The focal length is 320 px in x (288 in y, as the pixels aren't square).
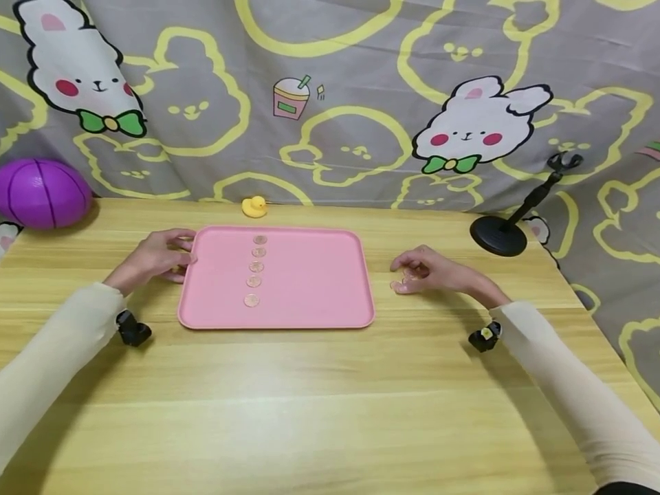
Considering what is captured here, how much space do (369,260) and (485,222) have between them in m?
0.292

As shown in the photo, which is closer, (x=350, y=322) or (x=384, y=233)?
(x=350, y=322)

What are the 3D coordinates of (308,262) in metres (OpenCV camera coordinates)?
(-0.040, 0.030, 0.572)

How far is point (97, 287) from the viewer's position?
355 millimetres

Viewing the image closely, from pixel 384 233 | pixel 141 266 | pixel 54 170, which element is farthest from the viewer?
pixel 384 233

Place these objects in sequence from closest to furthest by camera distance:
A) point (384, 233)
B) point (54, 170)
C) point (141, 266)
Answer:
1. point (141, 266)
2. point (54, 170)
3. point (384, 233)

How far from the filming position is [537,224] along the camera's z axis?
2.365 feet

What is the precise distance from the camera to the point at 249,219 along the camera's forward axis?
0.626 meters

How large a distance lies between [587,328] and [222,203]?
0.717 metres

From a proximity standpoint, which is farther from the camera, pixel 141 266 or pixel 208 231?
pixel 208 231

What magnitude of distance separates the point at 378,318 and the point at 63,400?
44.4cm

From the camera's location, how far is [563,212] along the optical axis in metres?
0.662

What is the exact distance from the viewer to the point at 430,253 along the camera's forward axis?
1.851ft

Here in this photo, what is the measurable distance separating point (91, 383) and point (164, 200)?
0.375 m

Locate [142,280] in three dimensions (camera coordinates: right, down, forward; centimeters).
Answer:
(-24.9, 4.9, 41.0)

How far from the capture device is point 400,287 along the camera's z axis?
1.857ft

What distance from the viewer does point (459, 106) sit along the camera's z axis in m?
0.533

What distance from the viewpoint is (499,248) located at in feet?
2.201

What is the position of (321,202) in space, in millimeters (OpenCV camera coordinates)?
(-19, -104, 675)

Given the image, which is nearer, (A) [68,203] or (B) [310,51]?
(B) [310,51]

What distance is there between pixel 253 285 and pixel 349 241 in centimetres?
20.4

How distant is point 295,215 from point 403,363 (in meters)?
0.364

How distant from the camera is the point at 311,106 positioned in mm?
491
